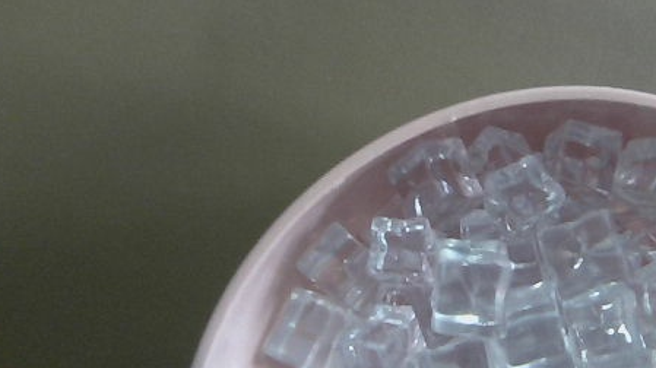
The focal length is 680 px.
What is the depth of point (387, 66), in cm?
26.5
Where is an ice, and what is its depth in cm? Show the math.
Position in the image: (471, 269)
Edge pixels: (469, 333), (473, 241)
Size in pixels = sqrt((473 - 469)**2 + (333 - 241)**2) = 92 px
Physical size ~ 2.9 cm
Distance = focal length * physical size / size in pixels = 680 * 2.9 / 92 = 21.4 cm
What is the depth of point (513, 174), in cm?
21.6
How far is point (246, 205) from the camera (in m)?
0.263
